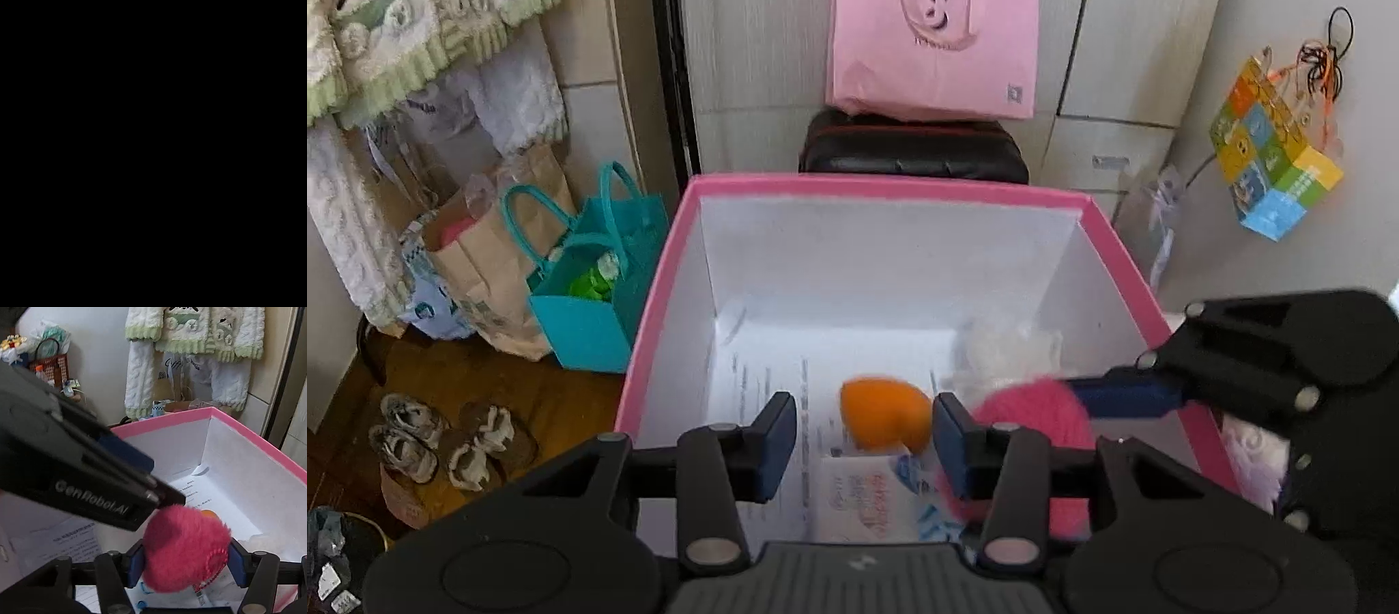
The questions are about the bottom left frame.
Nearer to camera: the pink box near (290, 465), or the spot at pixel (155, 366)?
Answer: Closer: the pink box near (290, 465)
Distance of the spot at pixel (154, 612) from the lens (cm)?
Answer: The camera is 5.1 centimetres from the spot at pixel (154, 612).
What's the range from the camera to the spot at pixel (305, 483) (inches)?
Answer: 7.2 inches, roughly.
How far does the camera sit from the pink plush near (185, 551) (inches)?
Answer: Depth: 4.6 inches.
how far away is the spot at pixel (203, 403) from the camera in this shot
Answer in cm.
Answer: 106.2 centimetres, roughly.
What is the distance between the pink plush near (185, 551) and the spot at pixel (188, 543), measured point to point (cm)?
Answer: It comes to 0.5 centimetres.
